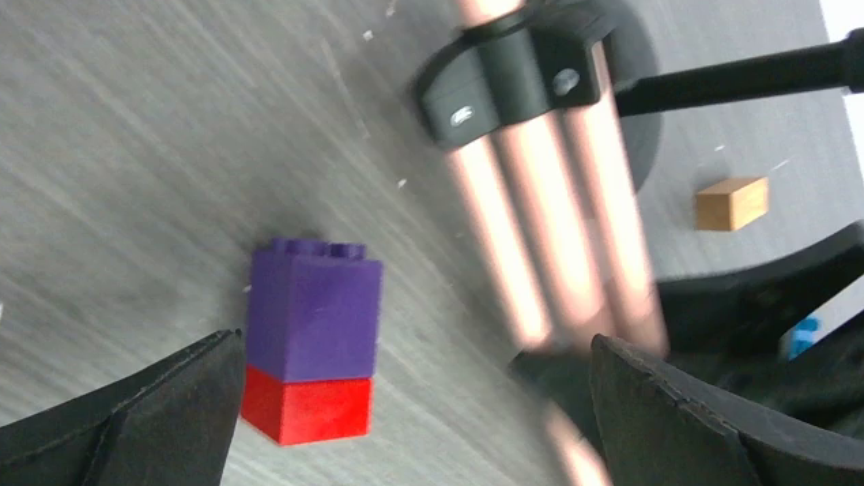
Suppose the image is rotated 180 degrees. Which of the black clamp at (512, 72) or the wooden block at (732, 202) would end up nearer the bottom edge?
the black clamp

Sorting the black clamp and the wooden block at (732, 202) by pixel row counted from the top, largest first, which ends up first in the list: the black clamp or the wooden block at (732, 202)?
the wooden block

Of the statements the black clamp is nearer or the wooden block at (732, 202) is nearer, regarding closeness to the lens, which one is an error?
the wooden block is nearer

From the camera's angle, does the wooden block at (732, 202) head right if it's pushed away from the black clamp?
yes

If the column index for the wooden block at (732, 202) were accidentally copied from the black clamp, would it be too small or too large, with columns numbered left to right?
too small

